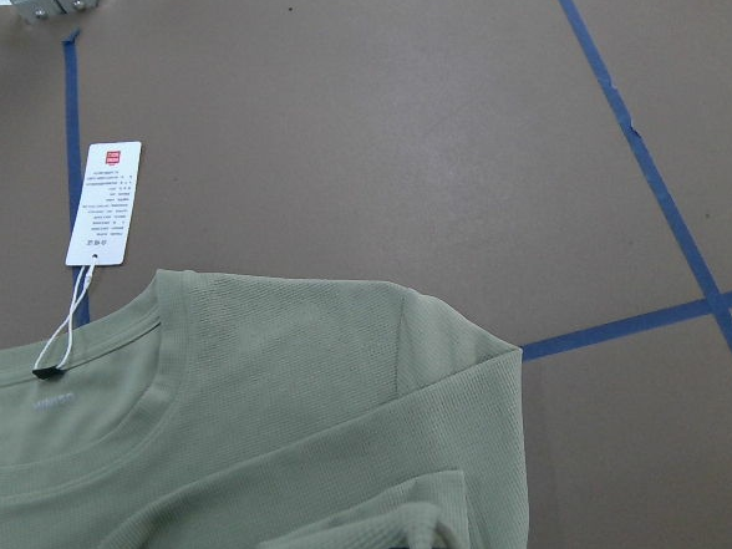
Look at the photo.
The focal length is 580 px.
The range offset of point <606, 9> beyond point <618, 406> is 114 millimetres.
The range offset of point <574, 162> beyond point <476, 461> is 70 millimetres.
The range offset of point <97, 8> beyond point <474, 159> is 86 millimetres.
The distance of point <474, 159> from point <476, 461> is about 204 millimetres.
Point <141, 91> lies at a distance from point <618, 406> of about 411 millimetres.
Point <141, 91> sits 455 millimetres from the camera.
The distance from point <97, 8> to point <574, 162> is 415 millimetres.
